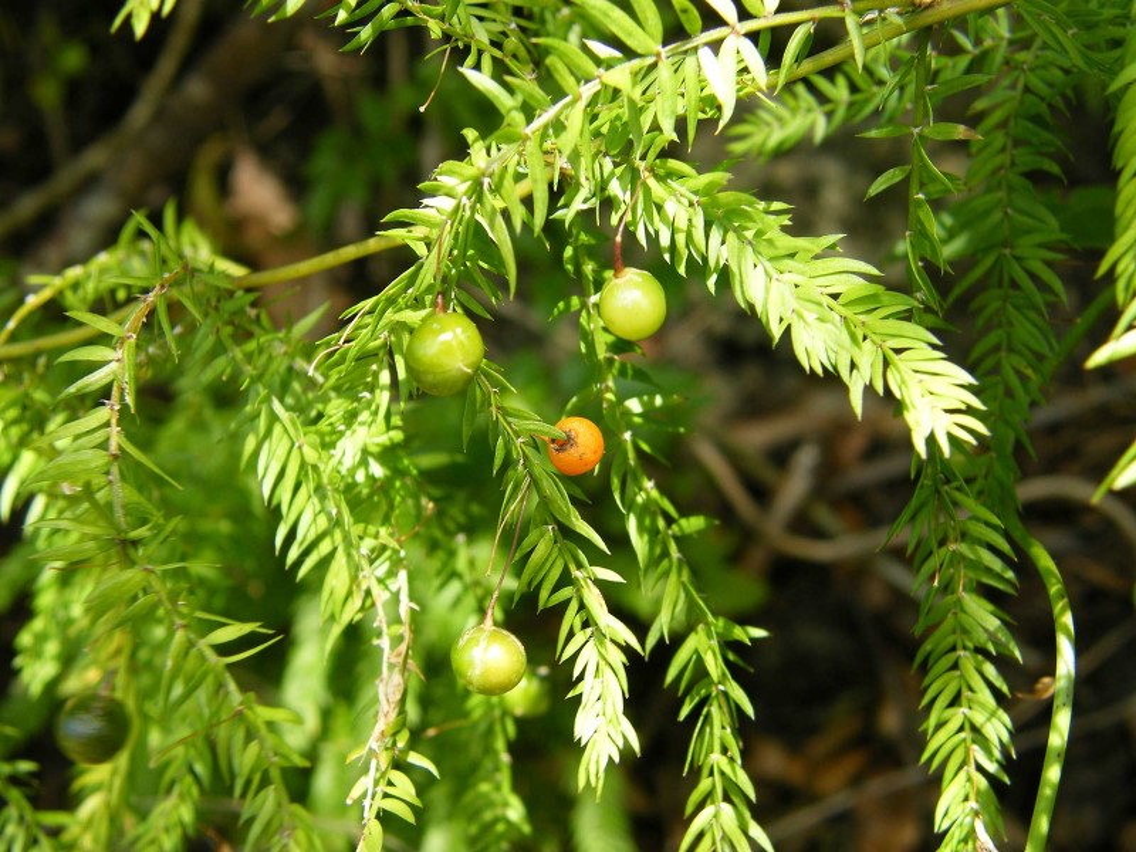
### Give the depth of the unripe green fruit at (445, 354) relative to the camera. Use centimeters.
16.4 cm

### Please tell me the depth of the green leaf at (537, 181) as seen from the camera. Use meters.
0.162 m

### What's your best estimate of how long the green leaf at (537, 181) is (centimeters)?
1.0 cm

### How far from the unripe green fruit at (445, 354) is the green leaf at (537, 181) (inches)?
0.8 in

